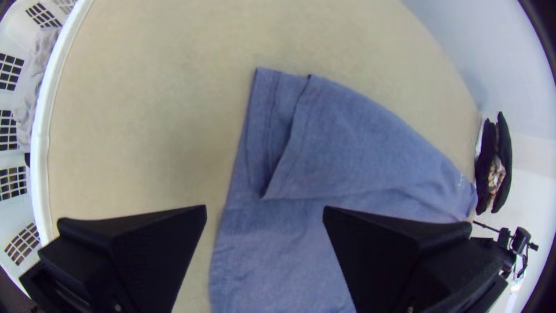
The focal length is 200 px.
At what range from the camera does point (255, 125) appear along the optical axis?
168mm

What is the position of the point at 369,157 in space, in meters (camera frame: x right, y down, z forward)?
(0.122, -0.003, 0.208)

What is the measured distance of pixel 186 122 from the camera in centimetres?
15.3

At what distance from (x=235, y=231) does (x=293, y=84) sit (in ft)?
0.477

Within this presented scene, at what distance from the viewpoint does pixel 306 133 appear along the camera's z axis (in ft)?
0.597

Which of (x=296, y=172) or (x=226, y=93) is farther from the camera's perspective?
(x=296, y=172)

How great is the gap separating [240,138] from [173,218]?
10.5 cm

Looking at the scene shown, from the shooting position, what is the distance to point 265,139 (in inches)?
6.78

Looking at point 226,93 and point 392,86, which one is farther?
point 392,86

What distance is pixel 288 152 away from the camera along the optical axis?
7.07 inches

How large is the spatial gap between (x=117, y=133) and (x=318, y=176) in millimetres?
192

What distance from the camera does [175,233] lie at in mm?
73

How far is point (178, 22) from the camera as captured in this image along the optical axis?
0.137 metres

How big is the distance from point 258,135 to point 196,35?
10.7cm

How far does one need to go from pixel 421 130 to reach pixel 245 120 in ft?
0.884

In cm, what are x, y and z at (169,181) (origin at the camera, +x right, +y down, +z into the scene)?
(-8.0, 1.8, 15.5)

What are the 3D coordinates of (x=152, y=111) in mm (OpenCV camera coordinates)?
(-93, -40, 144)

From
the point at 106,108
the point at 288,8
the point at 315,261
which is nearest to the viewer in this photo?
the point at 106,108

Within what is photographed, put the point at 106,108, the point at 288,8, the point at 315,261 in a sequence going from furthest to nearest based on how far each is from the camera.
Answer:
the point at 315,261 > the point at 288,8 > the point at 106,108

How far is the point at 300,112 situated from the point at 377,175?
126 millimetres

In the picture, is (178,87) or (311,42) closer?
(178,87)

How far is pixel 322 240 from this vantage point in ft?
0.673

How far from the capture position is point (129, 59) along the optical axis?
0.130 metres
